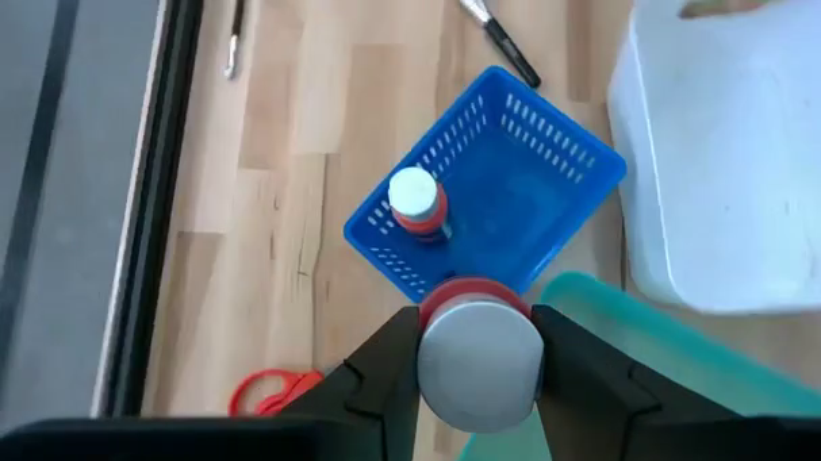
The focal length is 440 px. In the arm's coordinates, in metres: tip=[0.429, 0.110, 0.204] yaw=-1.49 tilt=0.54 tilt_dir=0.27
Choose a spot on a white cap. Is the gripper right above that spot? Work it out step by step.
White cap: at (413, 189)
Where the gripper would land: (477, 324)
Gap right in the image ≈ -0.035 m
Gap up in the image ≈ 0.072 m
Image right, in the arm's axes = (cos(yaw), sin(yaw)) = (cos(-1.49), sin(-1.49)) = (0.081, -0.997)
Image up, in the arm's axes = (-sin(yaw), cos(yaw)) = (0.997, 0.081)
Move = gap right × image right + gap up × image up = -0.035 × (0.081, -0.997) + 0.072 × (0.997, 0.081) = (0.069, 0.041) m
Goal = tip + move = (0.429, 0.110) + (0.069, 0.041) = (0.498, 0.151) m
Length of the move = √(0.069² + 0.041²) = 0.080 m
Lined up (within 0.02 m)? 0.080 ≥ 0.02, so no
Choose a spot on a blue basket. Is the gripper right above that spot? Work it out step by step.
Blue basket: at (528, 173)
Where the gripper would land: (477, 324)
Gap right in the image ≈ 0.035 m
Gap up in the image ≈ 0.114 m
Image right, in the arm's axes = (cos(yaw), sin(yaw)) = (cos(-1.49), sin(-1.49)) = (0.081, -0.997)
Image up, in the arm's axes = (-sin(yaw), cos(yaw)) = (0.997, 0.081)
Move = gap right × image right + gap up × image up = 0.035 × (0.081, -0.997) + 0.114 × (0.997, 0.081) = (0.116, -0.026) m
Goal = tip + move = (0.429, 0.110) + (0.116, -0.026) = (0.545, 0.084) m
Length of the move = √(0.116² + (-0.026)²) = 0.119 m
Lined up (within 0.02 m)? 0.119 ≥ 0.02, so no
